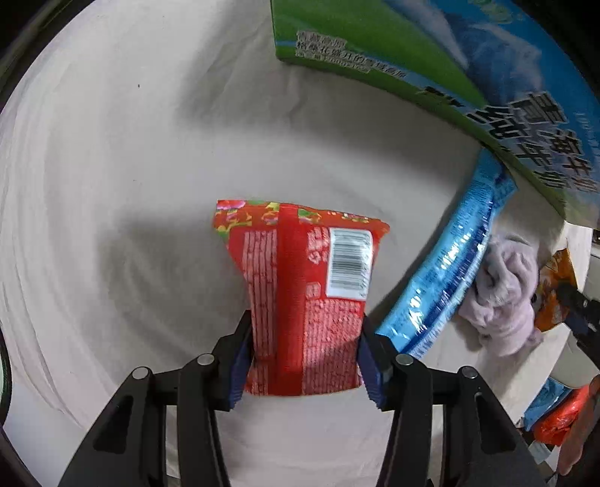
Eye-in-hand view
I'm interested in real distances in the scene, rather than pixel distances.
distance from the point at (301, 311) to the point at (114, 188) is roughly 15 cm
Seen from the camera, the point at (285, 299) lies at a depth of 9 cm.
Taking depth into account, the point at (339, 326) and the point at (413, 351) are 8 cm apart.
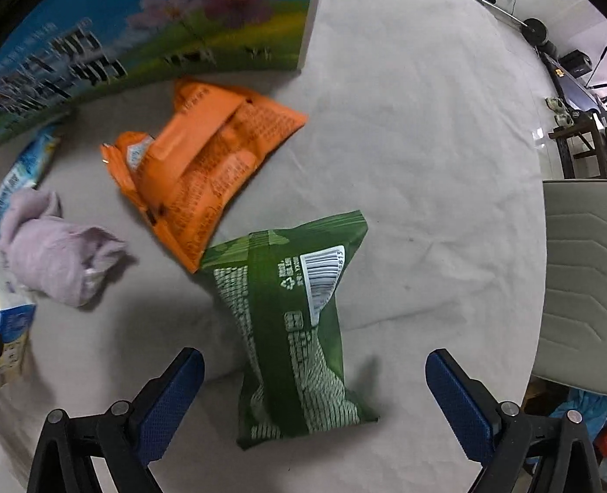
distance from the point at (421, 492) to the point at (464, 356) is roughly 15 cm
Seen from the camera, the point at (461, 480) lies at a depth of 15 cm.
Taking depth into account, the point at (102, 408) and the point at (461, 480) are 33 cm apart.
